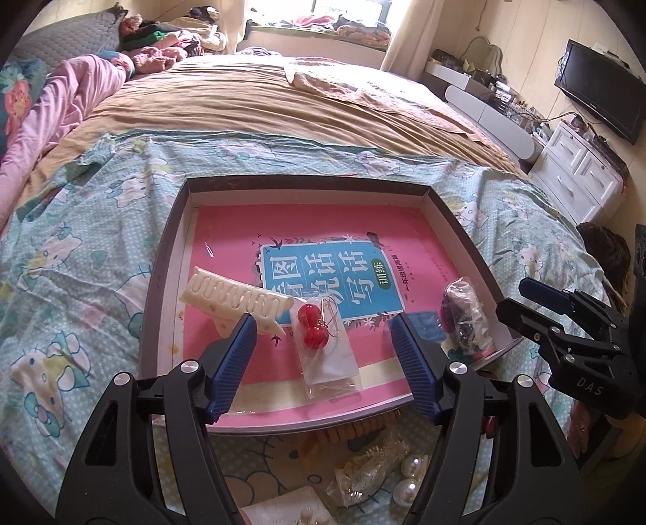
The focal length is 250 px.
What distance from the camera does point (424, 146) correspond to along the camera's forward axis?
1.620 ft

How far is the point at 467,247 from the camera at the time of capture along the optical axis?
0.248 m

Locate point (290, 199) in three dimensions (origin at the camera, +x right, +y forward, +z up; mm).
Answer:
(-36, 270, 64)

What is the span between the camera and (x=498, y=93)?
1381mm

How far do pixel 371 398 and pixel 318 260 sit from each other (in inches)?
5.05

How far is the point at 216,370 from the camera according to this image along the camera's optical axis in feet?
0.235

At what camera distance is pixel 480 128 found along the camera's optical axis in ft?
4.632

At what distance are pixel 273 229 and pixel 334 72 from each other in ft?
3.490

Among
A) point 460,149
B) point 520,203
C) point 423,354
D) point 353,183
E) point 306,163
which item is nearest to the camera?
point 423,354

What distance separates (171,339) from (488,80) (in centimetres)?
265.2

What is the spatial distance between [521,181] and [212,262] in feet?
2.603

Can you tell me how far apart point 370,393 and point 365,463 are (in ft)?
0.181

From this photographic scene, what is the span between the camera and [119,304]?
0.154 metres

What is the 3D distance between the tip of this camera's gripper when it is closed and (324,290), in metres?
0.078

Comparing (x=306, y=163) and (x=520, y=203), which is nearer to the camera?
(x=306, y=163)

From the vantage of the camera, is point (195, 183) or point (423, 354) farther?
point (195, 183)

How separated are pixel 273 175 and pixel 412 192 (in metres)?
0.175

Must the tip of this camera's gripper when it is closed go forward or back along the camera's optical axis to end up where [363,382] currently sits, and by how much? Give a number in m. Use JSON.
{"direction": "forward", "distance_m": 0.034}

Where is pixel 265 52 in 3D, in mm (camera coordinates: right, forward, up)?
(-523, 1658, 1880)

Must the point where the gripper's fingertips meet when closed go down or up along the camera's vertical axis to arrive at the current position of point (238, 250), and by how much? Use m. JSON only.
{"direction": "up", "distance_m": 0.042}

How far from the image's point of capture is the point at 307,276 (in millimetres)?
214

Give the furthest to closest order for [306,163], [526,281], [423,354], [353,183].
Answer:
[306,163] > [353,183] > [526,281] > [423,354]

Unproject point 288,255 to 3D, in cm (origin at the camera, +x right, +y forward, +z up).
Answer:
(-3.1, 22.6, 0.2)

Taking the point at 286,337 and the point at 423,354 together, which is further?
the point at 286,337

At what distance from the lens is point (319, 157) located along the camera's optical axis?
36.3 centimetres

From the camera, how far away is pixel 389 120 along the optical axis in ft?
1.826

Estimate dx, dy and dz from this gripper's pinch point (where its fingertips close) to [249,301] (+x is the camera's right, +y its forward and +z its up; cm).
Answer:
(-4.5, 1.8, 0.7)
